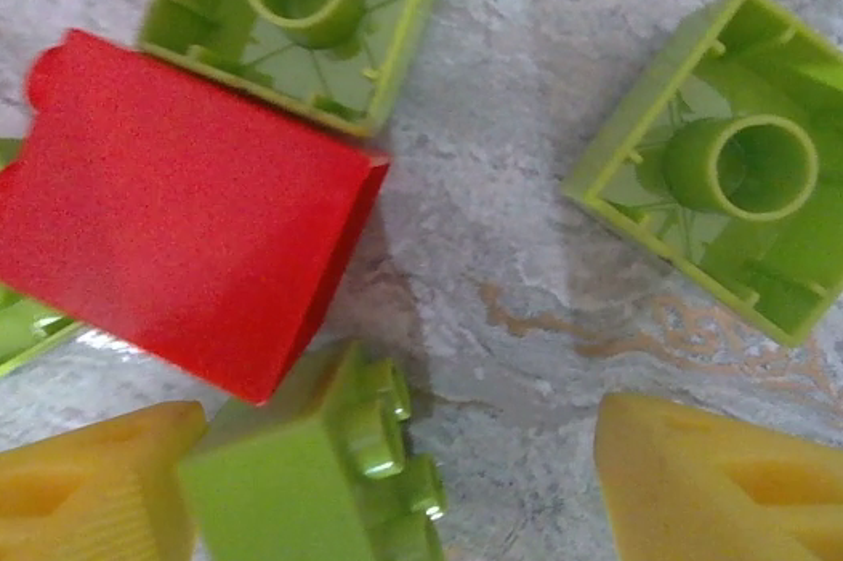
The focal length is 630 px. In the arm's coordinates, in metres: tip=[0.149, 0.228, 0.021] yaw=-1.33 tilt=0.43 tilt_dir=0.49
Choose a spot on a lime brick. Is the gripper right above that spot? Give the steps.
Lime brick: at (306, 488)
Where the gripper would land: (403, 428)
Gap right in the picture ≈ -0.009 m
Gap up in the picture ≈ 0.003 m
Picture right, in the arm's axes = (cos(yaw), sin(yaw)) = (cos(-1.33), sin(-1.33)) = (0.238, -0.971)
Picture up, in the arm's axes = (-sin(yaw), cos(yaw)) = (0.971, 0.238)
Move = gap right × picture right + gap up × picture up = -0.009 × (0.238, -0.971) + 0.003 × (0.971, 0.238) = (0.001, 0.009) m
Goal = tip + move = (0.149, 0.228) + (0.001, 0.009) = (0.150, 0.237) m
Length of the move = √(0.001² + 0.009²) = 0.009 m
Lined up (within 0.02 m)? 0.009 < 0.02, so yes
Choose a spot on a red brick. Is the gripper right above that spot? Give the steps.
Red brick: at (178, 207)
Where the gripper would land: (403, 428)
Gap right in the picture ≈ -0.022 m
Gap up in the picture ≈ 0.034 m
Picture right, in the arm's axes = (cos(yaw), sin(yaw)) = (cos(-1.33), sin(-1.33)) = (0.238, -0.971)
Picture up, in the arm's axes = (-sin(yaw), cos(yaw)) = (0.971, 0.238)
Move = gap right × picture right + gap up × picture up = -0.022 × (0.238, -0.971) + 0.034 × (0.971, 0.238) = (0.028, 0.029) m
Goal = tip + move = (0.149, 0.228) + (0.028, 0.029) = (0.177, 0.257) m
Length of the move = √(0.028² + 0.029²) = 0.040 m
Lined up (within 0.02 m)? 0.040 ≥ 0.02, so no
